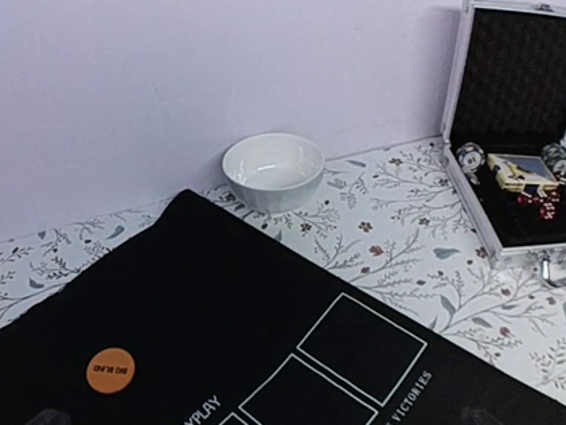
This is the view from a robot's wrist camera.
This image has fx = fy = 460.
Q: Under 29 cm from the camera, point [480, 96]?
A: No
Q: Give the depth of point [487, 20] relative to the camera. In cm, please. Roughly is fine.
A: Maybe 48 cm.
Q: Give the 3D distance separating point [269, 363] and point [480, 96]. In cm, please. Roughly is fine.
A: About 43 cm apart.
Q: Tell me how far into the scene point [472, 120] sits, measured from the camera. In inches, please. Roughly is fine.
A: Around 23 in.
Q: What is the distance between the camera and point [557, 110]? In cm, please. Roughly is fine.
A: The depth is 58 cm.
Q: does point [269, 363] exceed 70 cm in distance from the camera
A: No
